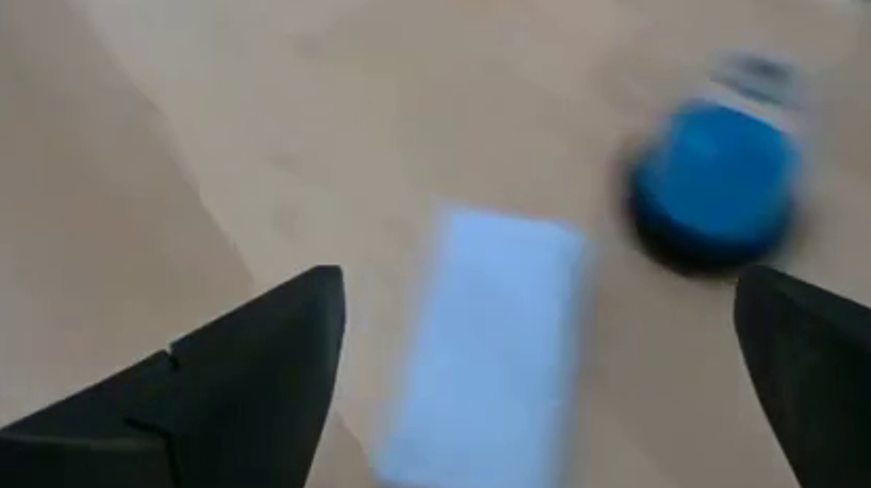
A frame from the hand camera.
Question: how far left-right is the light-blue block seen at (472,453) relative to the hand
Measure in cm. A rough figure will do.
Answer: left: 1 centimetre

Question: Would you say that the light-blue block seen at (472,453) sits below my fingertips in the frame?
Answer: yes

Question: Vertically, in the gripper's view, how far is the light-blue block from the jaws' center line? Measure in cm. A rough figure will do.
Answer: down: 4 centimetres

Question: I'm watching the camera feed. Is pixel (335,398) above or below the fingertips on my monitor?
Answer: below

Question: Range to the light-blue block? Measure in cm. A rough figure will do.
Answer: about 13 centimetres

